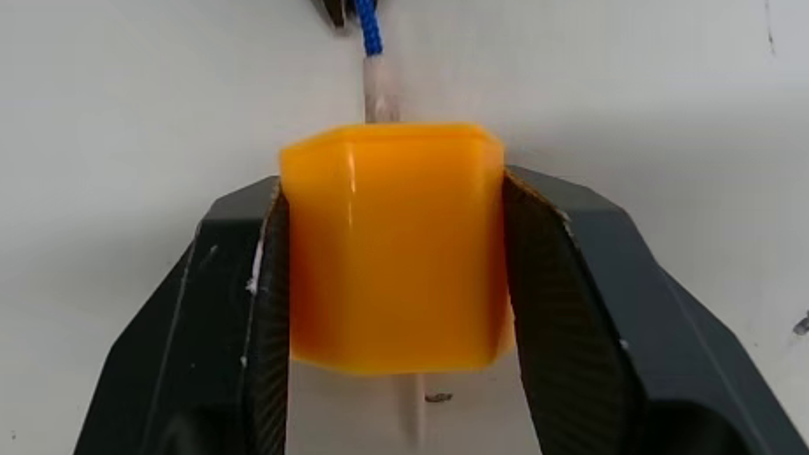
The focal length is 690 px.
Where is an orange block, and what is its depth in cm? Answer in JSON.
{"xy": [395, 211], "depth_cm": 8.6}
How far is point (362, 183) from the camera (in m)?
0.086
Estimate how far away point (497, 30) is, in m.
0.113
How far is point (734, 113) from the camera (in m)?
0.111
